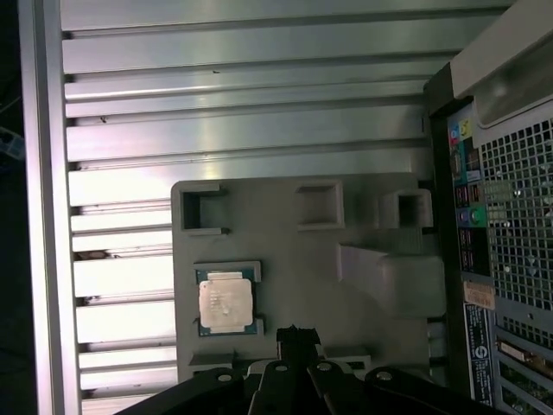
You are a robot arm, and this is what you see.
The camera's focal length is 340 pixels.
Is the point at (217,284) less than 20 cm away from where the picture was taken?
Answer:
no
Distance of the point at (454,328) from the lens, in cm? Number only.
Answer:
28.9
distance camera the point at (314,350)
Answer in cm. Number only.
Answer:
13.7
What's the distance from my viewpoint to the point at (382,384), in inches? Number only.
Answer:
4.2
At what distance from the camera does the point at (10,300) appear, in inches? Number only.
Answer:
42.7
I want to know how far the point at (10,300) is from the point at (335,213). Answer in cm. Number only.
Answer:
125.1
